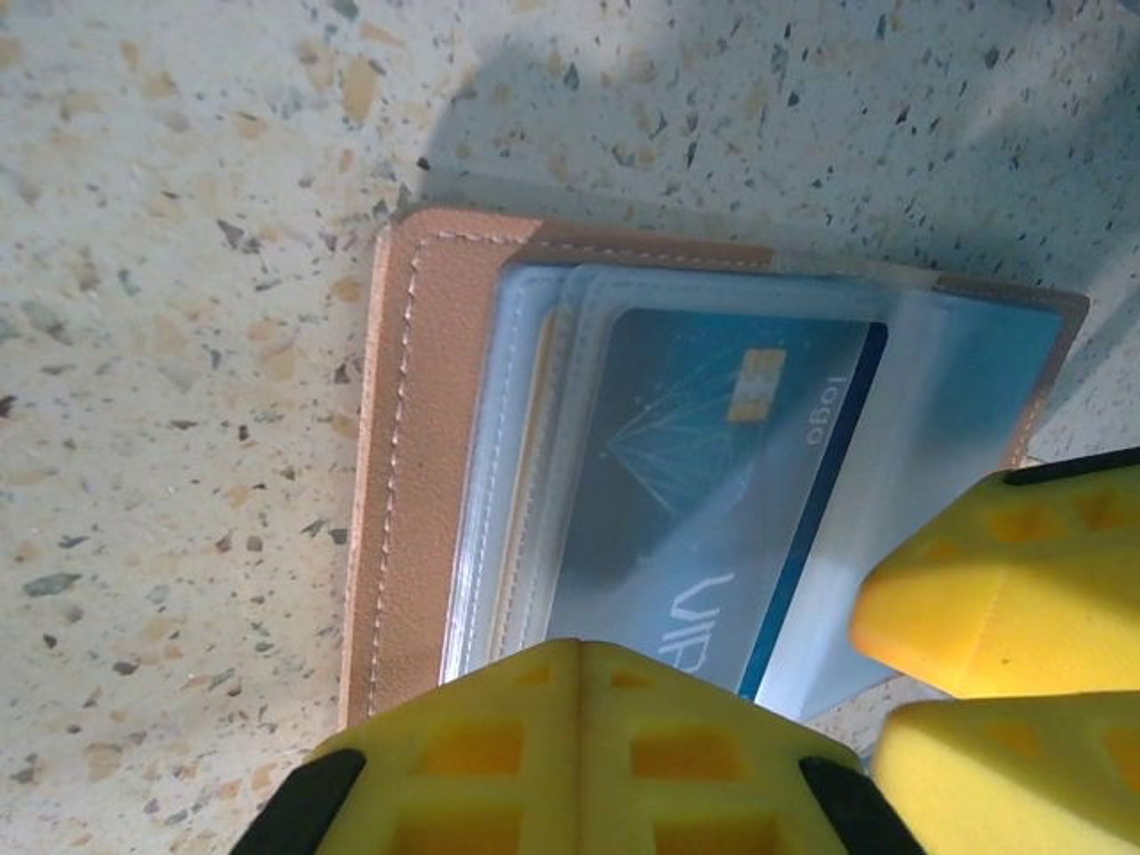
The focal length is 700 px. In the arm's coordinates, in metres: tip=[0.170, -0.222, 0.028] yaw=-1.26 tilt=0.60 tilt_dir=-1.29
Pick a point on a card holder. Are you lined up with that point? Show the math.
Card holder: pixel (414, 446)
Going straight down, the gripper lands at: (542, 638)
Error right in the picture ≈ -0.012 m
Error up in the picture ≈ 0.033 m
Picture right, in the arm's axes = (cos(yaw), sin(yaw)) = (cos(-1.26), sin(-1.26)) = (0.306, -0.952)
Picture up, in the arm's axes = (-sin(yaw), cos(yaw)) = (0.952, 0.306)
Move = error right · picture right + error up · picture up = -0.012 · (0.306, -0.952) + 0.033 · (0.952, 0.306) = (0.028, 0.022) m
Target = tip + move = (0.170, -0.222) + (0.028, 0.022) = (0.198, -0.200) m
Distance to move = √(0.028² + 0.022²) = 0.036 m
Lined up (within 0.02 m)? 0.036 ≥ 0.02, so no
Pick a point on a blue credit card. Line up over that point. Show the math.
Blue credit card: pixel (711, 483)
Going straight down, the gripper lands at: (542, 638)
Error right in the picture ≈ 0.029 m
Error up in the picture ≈ 0.018 m
Picture right, in the arm's axes = (cos(yaw), sin(yaw)) = (cos(-1.26), sin(-1.26)) = (0.306, -0.952)
Picture up, in the arm's axes = (-sin(yaw), cos(yaw)) = (0.952, 0.306)
Move = error right · picture right + error up · picture up = 0.029 · (0.306, -0.952) + 0.018 · (0.952, 0.306) = (0.026, -0.022) m
Target = tip + move = (0.170, -0.222) + (0.026, -0.022) = (0.196, -0.244) m
Distance to move = √(0.026² + (-0.022)²) = 0.034 m
Lined up to begin with (within 0.02 m)? 0.034 ≥ 0.02, so no
